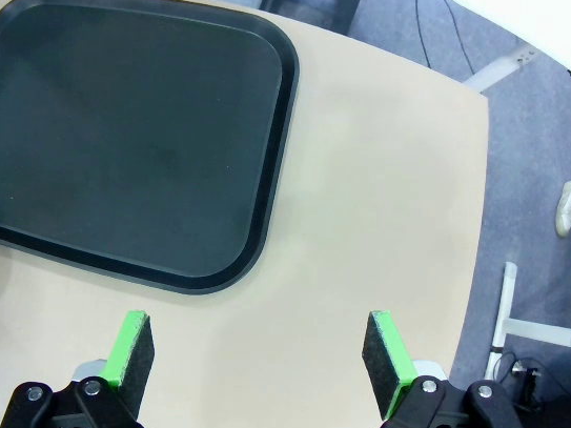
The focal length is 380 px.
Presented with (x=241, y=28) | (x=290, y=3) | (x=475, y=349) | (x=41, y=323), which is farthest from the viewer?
(x=475, y=349)

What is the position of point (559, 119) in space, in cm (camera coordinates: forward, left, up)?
(154.2, -140.9, 47.3)

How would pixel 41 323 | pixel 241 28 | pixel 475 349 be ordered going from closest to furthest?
1. pixel 41 323
2. pixel 241 28
3. pixel 475 349

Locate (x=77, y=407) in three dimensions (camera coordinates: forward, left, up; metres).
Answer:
(0.079, 0.053, -0.051)

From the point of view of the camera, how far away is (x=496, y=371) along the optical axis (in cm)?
131.6

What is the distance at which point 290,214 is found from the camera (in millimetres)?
342

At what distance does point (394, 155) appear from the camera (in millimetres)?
368

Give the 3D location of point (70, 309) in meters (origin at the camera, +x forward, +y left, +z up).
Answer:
(0.294, 0.190, -0.086)

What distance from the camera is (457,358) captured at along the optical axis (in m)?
1.306

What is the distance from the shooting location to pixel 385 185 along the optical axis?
36.3 centimetres

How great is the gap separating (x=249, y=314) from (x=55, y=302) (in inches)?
7.02

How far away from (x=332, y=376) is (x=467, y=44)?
1.646 meters

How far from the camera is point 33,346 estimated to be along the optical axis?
282 mm

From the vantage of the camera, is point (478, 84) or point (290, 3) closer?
point (478, 84)

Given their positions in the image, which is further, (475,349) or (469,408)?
(475,349)

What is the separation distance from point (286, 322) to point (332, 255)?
0.243 feet

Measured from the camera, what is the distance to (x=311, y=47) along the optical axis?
0.364 metres

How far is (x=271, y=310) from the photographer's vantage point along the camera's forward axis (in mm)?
329

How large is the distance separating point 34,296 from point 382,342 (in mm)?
310

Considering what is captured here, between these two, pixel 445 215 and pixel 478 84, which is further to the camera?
pixel 478 84

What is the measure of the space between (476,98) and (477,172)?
0.093m

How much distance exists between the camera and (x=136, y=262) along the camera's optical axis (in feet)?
1.006

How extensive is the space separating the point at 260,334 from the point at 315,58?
273mm
